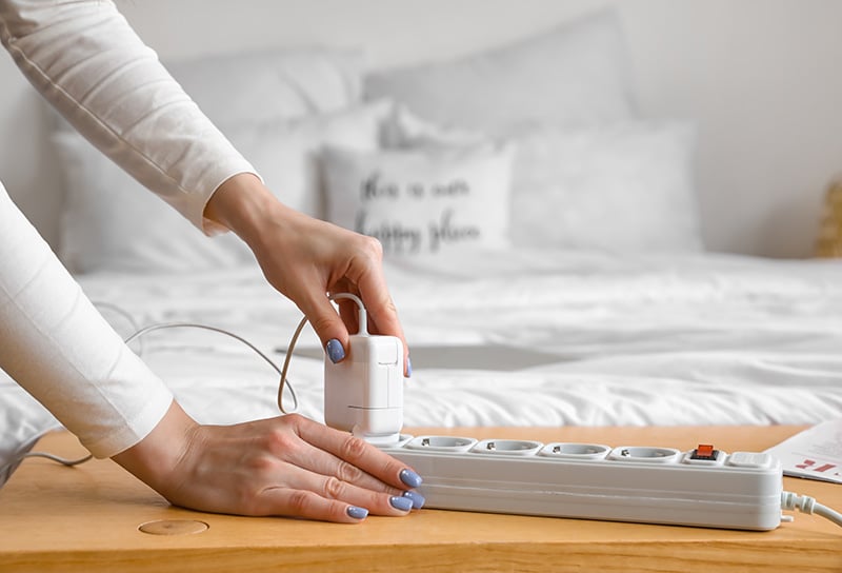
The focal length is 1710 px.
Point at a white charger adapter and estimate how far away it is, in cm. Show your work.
Location: (366, 386)
Endpoints: (356, 296), (369, 441)
Size in the image = √((369 − 356)² + (441 − 296)²) = 146 px
Actual size ≈ 12.6 cm
Distance = focal length × actual size ÷ size in the image = 1710 × 12.6 ÷ 146 = 147.6 cm
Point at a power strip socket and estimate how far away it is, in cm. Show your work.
Location: (598, 482)
Endpoints: (383, 448), (778, 495)
Size in the image = √((778 − 383)² + (495 − 448)²) = 398 px
Actual size ≈ 31.7 cm
Distance = focal length × actual size ÷ size in the image = 1710 × 31.7 ÷ 398 = 136.2 cm
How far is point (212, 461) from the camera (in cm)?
141.2
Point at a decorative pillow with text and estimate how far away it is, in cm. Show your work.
Location: (421, 196)
Endpoints: (326, 192), (507, 200)
Size in the image = √((507 − 326)² + (200 − 192)²) = 181 px
Actual size ≈ 34.1 cm
Distance = focal length × actual size ÷ size in the image = 1710 × 34.1 ÷ 181 = 322.2 cm
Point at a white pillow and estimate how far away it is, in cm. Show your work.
Location: (163, 232)
Endpoints: (62, 238), (378, 134)
Size in the image = √((378 − 62)² + (238 − 134)²) = 333 px
Actual size ≈ 63.5 cm
Distance = focal length × actual size ÷ size in the image = 1710 × 63.5 ÷ 333 = 326.1 cm
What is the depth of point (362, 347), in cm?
146.8
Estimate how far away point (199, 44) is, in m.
3.760
